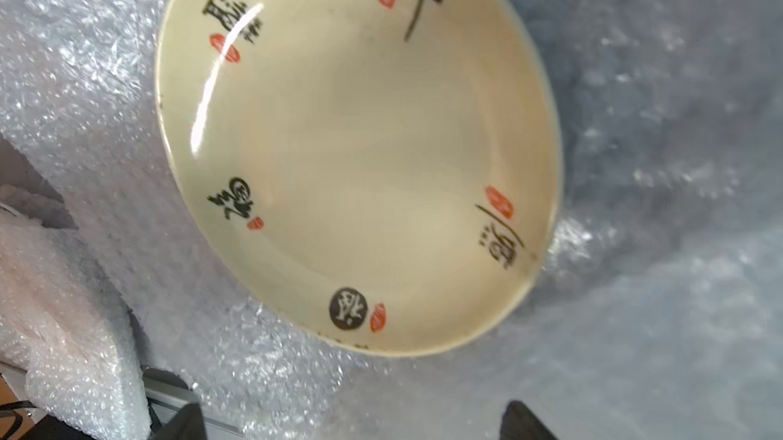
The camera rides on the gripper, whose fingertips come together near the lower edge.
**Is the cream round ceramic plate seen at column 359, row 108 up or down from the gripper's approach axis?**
up

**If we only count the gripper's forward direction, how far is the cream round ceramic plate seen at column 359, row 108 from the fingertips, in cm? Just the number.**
7.1

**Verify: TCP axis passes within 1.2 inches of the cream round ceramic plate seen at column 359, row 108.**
Nope.

